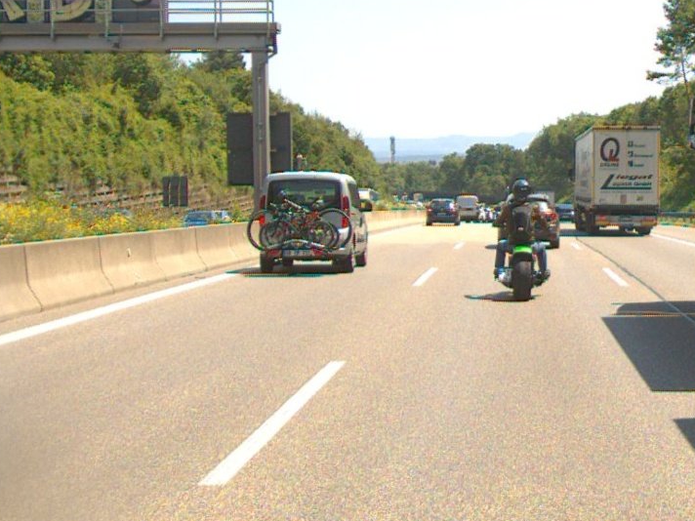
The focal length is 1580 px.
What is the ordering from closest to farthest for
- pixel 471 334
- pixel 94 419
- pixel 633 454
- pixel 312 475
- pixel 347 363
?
pixel 312 475, pixel 633 454, pixel 94 419, pixel 347 363, pixel 471 334

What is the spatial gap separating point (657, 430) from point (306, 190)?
19.0 m

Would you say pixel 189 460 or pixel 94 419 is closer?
pixel 189 460

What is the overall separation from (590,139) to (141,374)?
4626cm

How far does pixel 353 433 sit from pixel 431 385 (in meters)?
2.36

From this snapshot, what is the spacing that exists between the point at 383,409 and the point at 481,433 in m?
1.47

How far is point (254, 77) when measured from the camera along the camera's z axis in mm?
44432

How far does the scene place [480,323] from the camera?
1843 centimetres

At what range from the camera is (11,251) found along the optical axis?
64.5 feet

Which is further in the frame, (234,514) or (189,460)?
(189,460)

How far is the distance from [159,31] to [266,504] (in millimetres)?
37599

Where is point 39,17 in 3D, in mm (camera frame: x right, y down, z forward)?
(-8614, -6576, 45656)

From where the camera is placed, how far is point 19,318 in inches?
749

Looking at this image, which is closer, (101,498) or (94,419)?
(101,498)

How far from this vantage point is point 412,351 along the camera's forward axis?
15.3 m

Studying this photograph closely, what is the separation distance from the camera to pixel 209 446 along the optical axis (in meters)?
9.68

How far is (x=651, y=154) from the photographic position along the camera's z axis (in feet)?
190

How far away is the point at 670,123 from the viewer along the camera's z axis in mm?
57834

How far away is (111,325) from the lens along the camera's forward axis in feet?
60.8

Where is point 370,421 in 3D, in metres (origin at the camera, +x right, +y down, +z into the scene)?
(0.16, 1.04, 10.76)

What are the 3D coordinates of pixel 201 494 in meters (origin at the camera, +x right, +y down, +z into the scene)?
(-0.72, 1.12, 8.13)

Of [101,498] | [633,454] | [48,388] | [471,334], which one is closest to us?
[101,498]

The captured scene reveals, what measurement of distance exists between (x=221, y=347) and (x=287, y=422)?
200 inches
